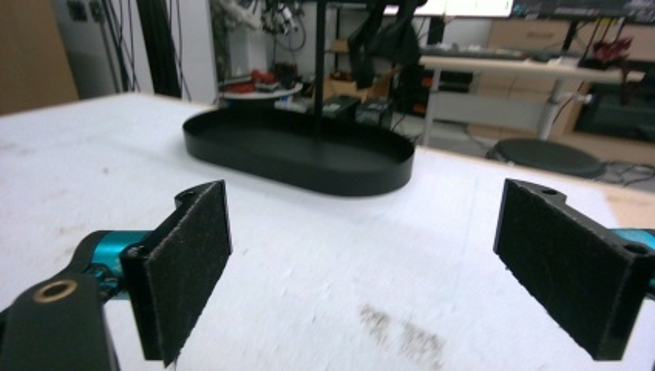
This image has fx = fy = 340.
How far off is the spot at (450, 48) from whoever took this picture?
Approximately 61.6 inches.
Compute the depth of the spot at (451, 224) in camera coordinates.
Somewhere near 11.6 inches.
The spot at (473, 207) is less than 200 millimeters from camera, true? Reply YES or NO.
NO
